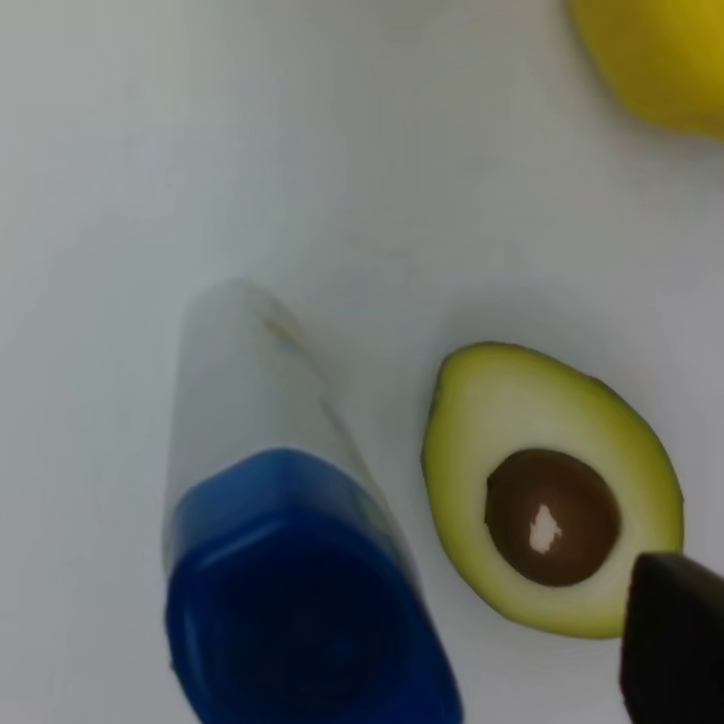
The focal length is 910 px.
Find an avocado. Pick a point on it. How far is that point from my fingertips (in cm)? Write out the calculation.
Where the fingertips would meet: pixel (273, 606), depth ≈ 12.0 cm
Avocado: pixel (552, 485), depth ≈ 24.5 cm
Forward = object depth − fingertip depth = 24.5 − 12.0 = 12.5 cm
Right of the fingertips ≈ 7.9 cm
Down from the fingertips ≈ 0.0 cm
Total distance = √(forward² + right² + down²) = √(12.5² + 7.9² + 0.0²) = 14.8 cm
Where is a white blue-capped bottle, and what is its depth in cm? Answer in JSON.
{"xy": [300, 627], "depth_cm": 11.7}
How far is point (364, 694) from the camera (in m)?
0.120
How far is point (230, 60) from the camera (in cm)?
25.9
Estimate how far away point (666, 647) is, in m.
0.108
